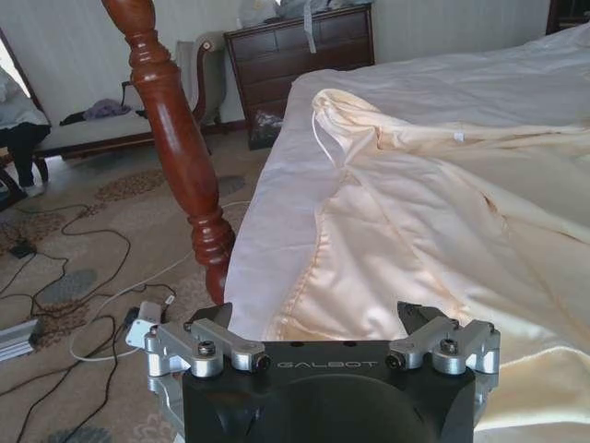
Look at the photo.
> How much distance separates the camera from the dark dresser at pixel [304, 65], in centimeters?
~297.9 cm
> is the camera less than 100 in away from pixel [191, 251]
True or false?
true
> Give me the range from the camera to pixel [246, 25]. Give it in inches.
~117.7 in
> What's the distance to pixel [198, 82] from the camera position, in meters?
~2.819 m
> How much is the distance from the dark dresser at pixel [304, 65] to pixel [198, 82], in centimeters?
~87.0 cm
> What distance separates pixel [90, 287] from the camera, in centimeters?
~162.3 cm
